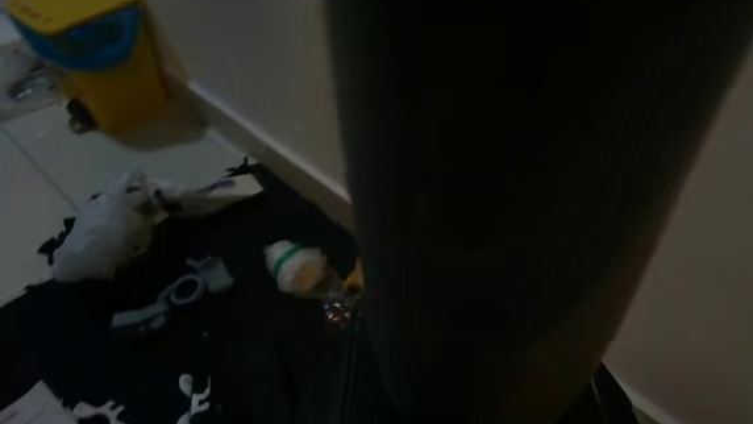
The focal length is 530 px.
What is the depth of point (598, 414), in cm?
6.9
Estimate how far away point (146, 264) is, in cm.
80.7
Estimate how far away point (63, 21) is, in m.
0.898
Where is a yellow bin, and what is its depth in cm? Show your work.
Pixel: (80, 17)
Edges: (53, 68), (145, 22)
Apparent size = √((145 − 53)² + (68 − 22)²) = 103 px
Physical size ≈ 17.9 cm
Distance = focal length × physical size ÷ apparent size = 530 × 17.9 ÷ 103 = 92.1 cm
